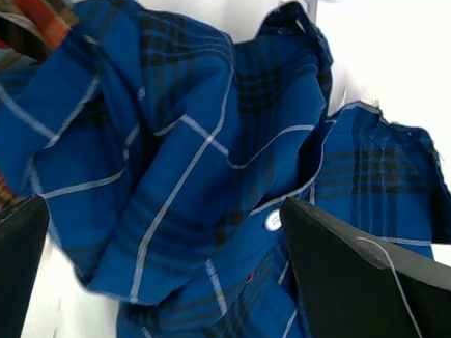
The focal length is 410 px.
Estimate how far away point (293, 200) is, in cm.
14.3
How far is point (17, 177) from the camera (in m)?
0.226
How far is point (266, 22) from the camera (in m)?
0.304
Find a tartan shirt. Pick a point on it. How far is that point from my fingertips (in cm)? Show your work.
Where the fingertips would meet: pixel (166, 208), depth ≈ 14.9 cm
Tartan shirt: pixel (164, 137), depth ≈ 24.1 cm
Forward = object depth - fingertip depth = 24.1 - 14.9 = 9.2 cm
Right of the fingertips ≈ -0.2 cm
Down from the fingertips ≈ -3.0 cm
Distance = √(forward² + right² + down²) = √(9.2² + (-0.2)² + (-3.0)²) = 9.7 cm
